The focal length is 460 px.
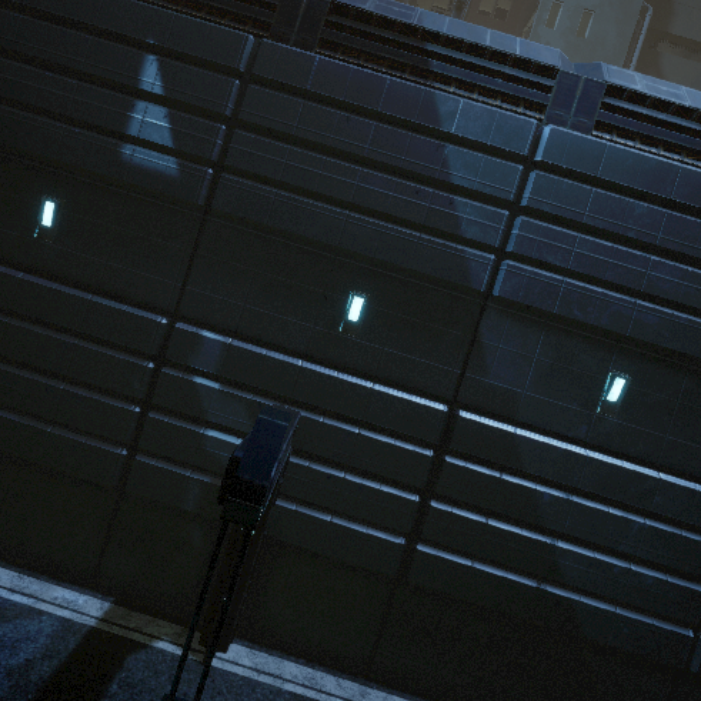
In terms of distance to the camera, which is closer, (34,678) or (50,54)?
(34,678)

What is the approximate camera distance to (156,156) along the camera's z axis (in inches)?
350

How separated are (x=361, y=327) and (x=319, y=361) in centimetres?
117

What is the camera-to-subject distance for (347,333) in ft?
30.8

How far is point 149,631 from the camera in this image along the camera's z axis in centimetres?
908

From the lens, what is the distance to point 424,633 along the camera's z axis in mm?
9777

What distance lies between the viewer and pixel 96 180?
9.10 metres

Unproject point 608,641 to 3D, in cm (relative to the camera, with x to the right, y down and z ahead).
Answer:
(513, 578, 964)

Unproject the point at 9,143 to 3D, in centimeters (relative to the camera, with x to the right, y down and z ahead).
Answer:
(-695, -422, 881)

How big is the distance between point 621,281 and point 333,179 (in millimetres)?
6075

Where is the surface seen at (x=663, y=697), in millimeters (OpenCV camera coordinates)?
(6341, 7034, 9949)

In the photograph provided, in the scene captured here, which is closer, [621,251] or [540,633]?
[621,251]

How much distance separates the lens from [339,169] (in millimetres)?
8990

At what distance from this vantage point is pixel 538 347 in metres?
9.49

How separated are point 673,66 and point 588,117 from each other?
65.0 ft

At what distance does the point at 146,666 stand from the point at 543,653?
7.77 meters

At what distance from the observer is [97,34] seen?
8900mm

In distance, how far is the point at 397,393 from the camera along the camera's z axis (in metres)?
9.31

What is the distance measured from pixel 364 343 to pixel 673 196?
265 inches

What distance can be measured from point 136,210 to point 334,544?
7.96m
